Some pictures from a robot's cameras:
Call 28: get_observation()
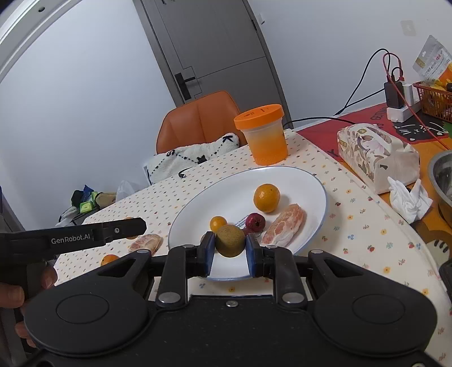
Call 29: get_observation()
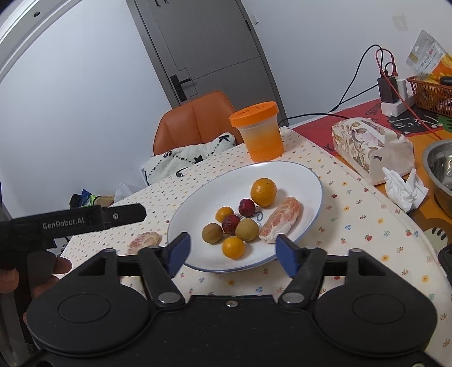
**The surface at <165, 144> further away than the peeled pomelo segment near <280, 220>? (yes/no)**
yes

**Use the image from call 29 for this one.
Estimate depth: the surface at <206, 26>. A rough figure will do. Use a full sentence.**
Measured from the camera, the surface at <206, 26> is 54 inches away.

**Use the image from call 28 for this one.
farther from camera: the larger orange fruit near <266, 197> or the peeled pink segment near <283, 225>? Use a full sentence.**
Between the larger orange fruit near <266, 197> and the peeled pink segment near <283, 225>, the greater distance from the camera belongs to the larger orange fruit.

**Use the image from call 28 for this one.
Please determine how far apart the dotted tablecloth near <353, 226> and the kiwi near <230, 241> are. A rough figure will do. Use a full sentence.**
The vector from the dotted tablecloth near <353, 226> to the kiwi near <230, 241> has a length of 7 inches.

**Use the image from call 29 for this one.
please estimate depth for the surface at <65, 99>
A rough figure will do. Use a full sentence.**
The image puts the surface at <65, 99> at a depth of 53 inches.

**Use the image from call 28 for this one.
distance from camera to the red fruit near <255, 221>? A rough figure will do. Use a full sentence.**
The range from the camera to the red fruit near <255, 221> is 10 inches.

